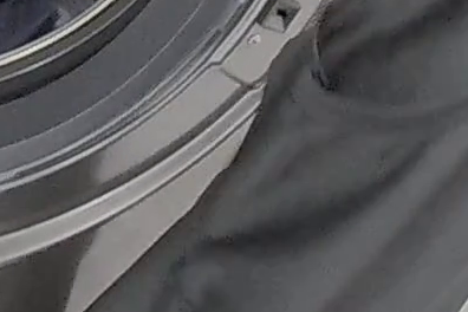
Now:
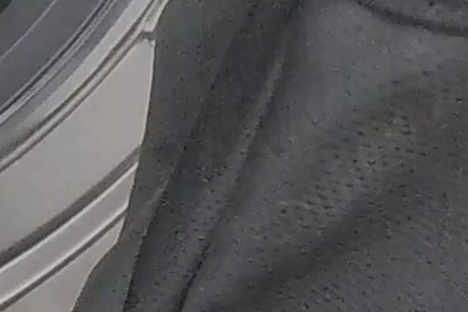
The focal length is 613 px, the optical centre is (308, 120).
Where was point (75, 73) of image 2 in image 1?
[168, 84]
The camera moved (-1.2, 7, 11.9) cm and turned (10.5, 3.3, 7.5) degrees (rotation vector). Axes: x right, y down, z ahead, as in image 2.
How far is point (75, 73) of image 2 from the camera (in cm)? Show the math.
Same point in image 1: (168, 84)
Lens distortion: too large to triangulate
Depth ≈ 21.4 cm
